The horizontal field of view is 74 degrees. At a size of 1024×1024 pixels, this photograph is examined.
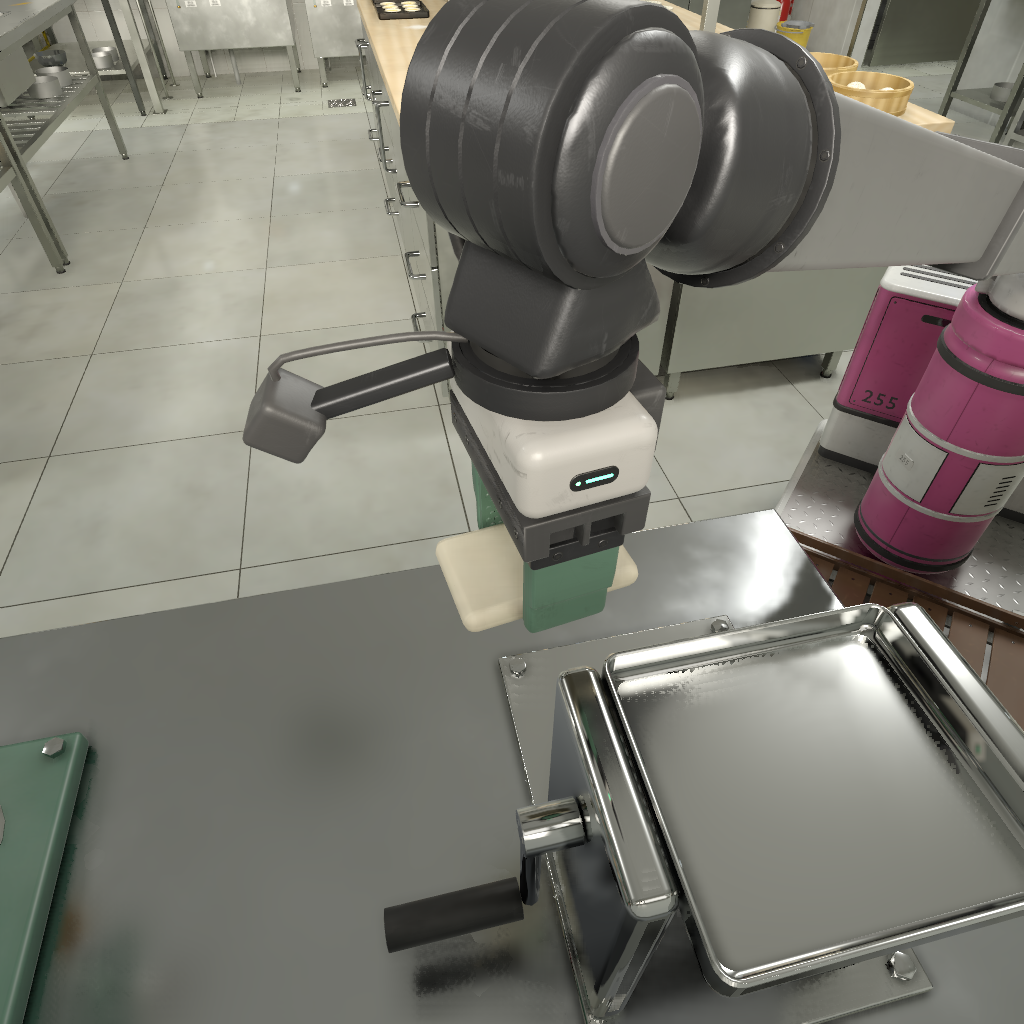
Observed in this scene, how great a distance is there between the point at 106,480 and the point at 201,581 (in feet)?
1.839

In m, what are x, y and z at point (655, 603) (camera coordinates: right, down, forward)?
(0.139, 0.088, 0.656)

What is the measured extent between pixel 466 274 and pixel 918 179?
0.257m

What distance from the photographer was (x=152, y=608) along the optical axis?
65.26 inches

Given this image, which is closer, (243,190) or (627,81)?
(627,81)

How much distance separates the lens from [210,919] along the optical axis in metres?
0.464

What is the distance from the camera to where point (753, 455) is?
2061 millimetres

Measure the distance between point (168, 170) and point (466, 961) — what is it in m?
4.598

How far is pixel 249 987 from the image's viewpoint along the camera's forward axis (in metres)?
0.436

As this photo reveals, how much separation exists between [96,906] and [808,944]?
1.517ft

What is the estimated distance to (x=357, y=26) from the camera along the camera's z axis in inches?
198.43

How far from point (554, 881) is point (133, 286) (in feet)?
10.359

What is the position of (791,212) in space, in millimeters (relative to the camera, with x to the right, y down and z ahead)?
(106, -113, 256)

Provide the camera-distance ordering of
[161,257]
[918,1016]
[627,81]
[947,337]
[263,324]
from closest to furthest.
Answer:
[627,81], [918,1016], [947,337], [263,324], [161,257]

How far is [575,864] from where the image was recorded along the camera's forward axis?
380mm

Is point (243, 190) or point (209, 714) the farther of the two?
point (243, 190)

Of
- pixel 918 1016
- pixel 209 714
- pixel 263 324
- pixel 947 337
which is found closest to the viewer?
pixel 918 1016

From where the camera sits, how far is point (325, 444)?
2.111 meters

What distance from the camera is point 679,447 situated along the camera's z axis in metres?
2.091

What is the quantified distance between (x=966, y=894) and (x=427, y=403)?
6.885ft

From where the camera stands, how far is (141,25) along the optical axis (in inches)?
208.34

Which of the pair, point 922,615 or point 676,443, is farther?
point 676,443

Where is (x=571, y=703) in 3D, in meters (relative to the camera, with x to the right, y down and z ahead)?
(0.030, 0.095, 0.337)
